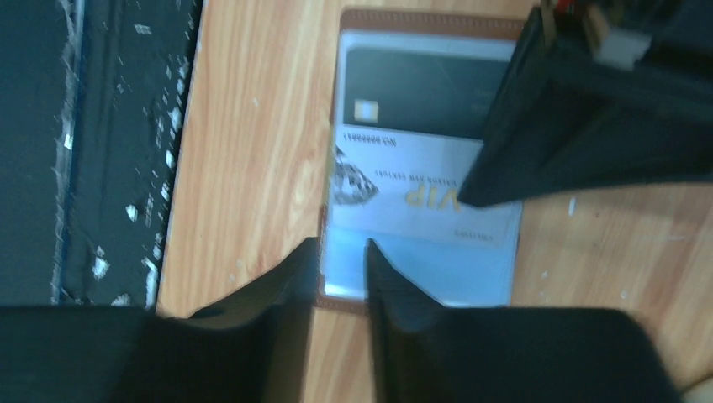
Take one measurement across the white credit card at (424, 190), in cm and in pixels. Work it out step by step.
Actual span ≈ 5.0 cm
Endpoints: (419, 238), (431, 135)
Apparent span = √((431 − 419)² + (238 − 135)²) = 104 px
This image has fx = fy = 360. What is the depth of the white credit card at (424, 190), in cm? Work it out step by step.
Depth = focal length × actual span / apparent span = 360 × 5.0 / 104 = 17.3 cm
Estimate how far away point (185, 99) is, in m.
0.20
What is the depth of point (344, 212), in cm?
18.2
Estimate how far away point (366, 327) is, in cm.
20.7
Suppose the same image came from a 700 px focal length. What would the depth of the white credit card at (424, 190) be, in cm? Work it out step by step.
Depth = focal length × actual span / apparent span = 700 × 5.0 / 104 = 33.7 cm
